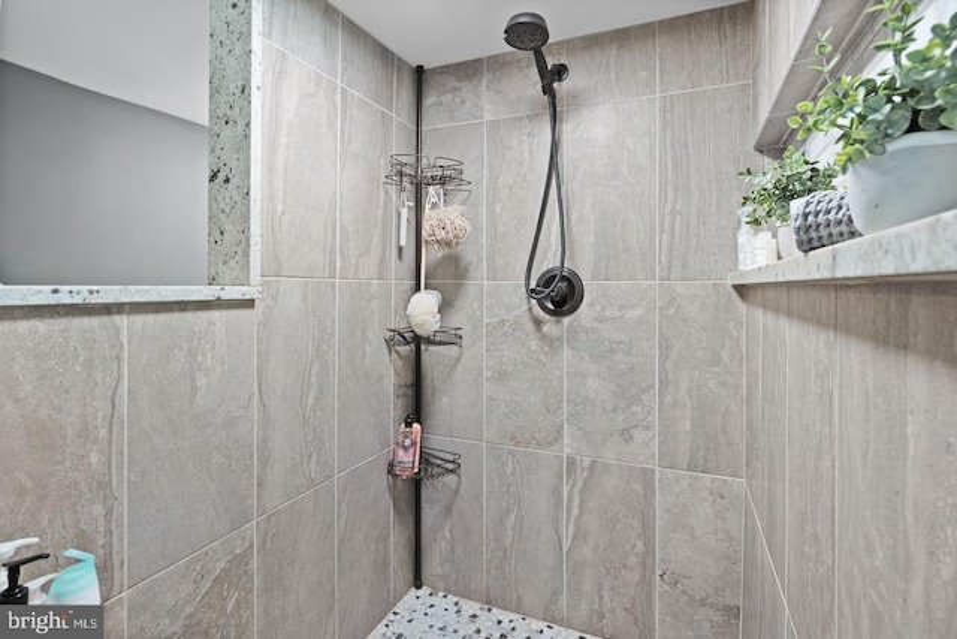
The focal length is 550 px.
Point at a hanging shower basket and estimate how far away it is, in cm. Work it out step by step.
Pixel: (434, 464)
Endpoints: (389, 473), (461, 458)
Size in the image = √((461 − 389)² + (473 − 458)²) = 74 px
Physical size ≈ 26.5 cm
Depth = focal length × physical size / size in the image = 550 × 26.5 / 74 = 197.0 cm
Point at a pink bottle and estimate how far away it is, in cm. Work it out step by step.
Pixel: (407, 449)
Endpoints: (402, 476), (411, 416)
Size in the image = √((411 − 402)² + (476 − 416)²) = 61 px
Physical size ≈ 20.8 cm
Depth = focal length × physical size / size in the image = 550 × 20.8 / 61 = 187.5 cm
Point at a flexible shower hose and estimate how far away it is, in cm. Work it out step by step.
Pixel: (543, 210)
Endpoints: (542, 298), (554, 95)
Size in the image = √((554 − 542)² + (298 − 95)²) = 203 px
Physical size ≈ 66.2 cm
Depth = focal length × physical size / size in the image = 550 × 66.2 / 203 = 179.4 cm
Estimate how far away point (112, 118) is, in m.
2.43
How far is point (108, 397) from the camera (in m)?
1.13
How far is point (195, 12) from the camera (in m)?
1.86
